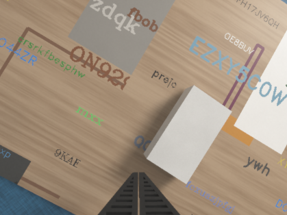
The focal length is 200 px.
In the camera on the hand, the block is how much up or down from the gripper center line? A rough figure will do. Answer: 0.03 m up
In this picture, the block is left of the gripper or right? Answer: right
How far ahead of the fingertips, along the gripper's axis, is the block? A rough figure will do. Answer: roughly 0.03 m
